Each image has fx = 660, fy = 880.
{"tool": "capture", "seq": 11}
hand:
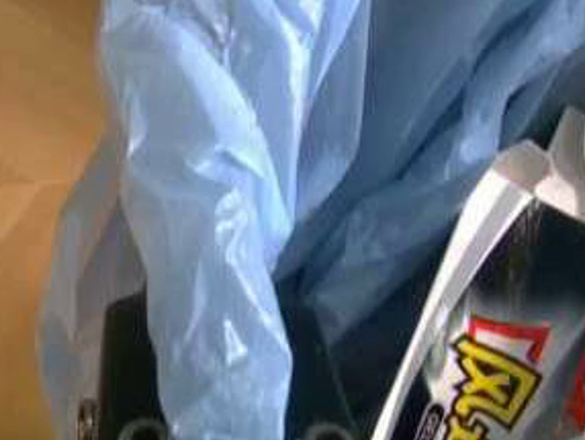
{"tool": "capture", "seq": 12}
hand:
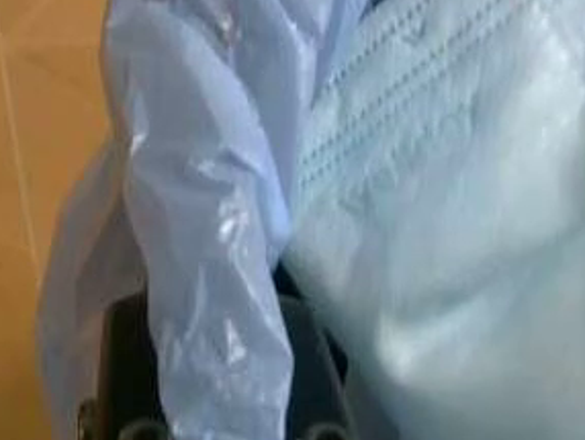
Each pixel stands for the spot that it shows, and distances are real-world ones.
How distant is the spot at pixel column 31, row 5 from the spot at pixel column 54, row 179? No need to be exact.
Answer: 178 mm
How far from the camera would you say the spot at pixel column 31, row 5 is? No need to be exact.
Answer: 655 mm
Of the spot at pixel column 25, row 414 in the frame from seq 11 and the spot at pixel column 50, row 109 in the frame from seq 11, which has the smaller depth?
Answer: the spot at pixel column 25, row 414 in the frame from seq 11
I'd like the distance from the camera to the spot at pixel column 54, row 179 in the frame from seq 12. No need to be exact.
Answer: 561 mm
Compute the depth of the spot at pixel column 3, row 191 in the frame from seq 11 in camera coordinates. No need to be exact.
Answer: 562 mm
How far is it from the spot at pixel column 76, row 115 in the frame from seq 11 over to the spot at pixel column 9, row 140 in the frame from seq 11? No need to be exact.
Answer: 70 mm
